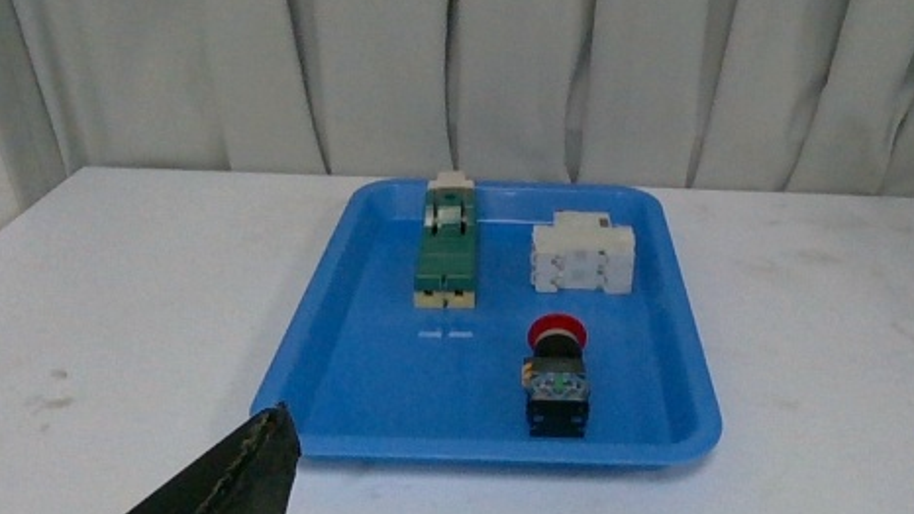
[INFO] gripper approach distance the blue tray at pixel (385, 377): 32.2 centimetres.
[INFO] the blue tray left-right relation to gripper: Left.
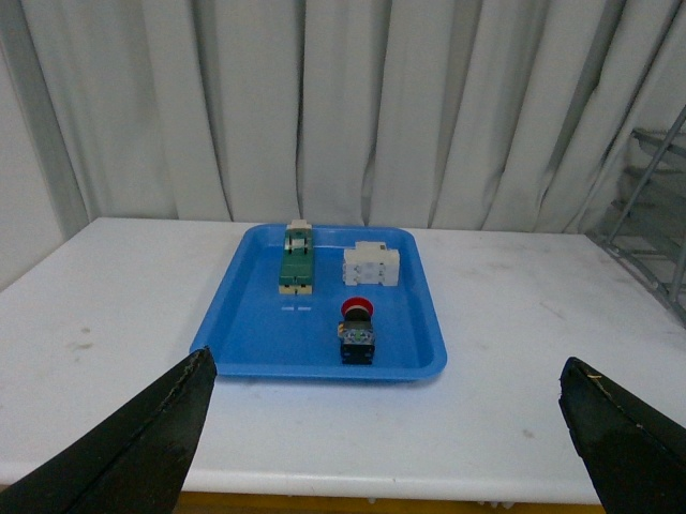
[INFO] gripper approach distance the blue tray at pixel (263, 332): 32.2 centimetres.
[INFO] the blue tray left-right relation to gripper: Left.
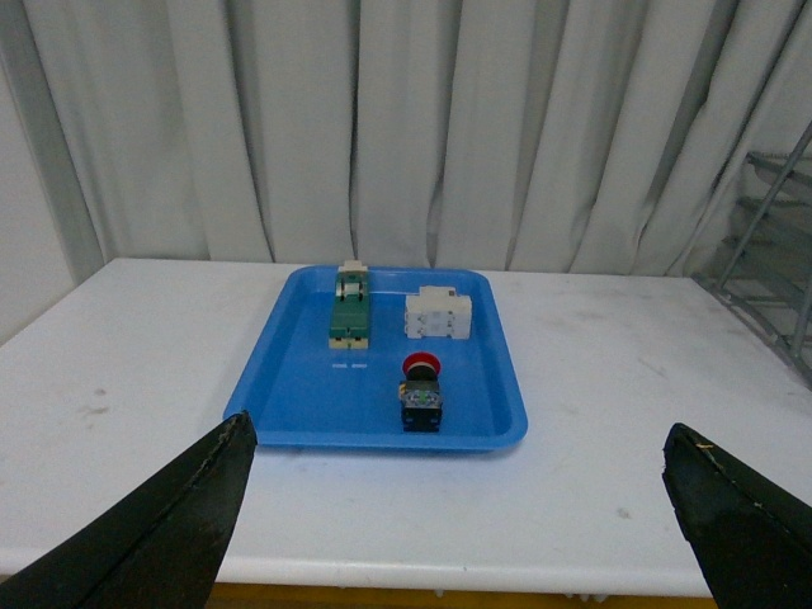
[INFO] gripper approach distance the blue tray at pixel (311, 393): 32.2 centimetres.
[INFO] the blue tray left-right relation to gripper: Left.
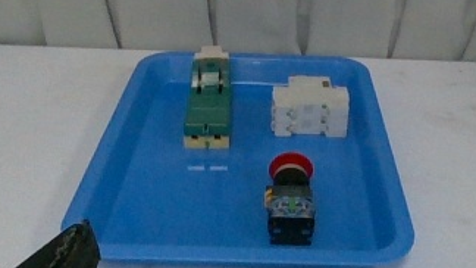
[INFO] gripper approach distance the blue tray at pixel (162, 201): 32.2 centimetres.
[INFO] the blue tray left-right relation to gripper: Left.
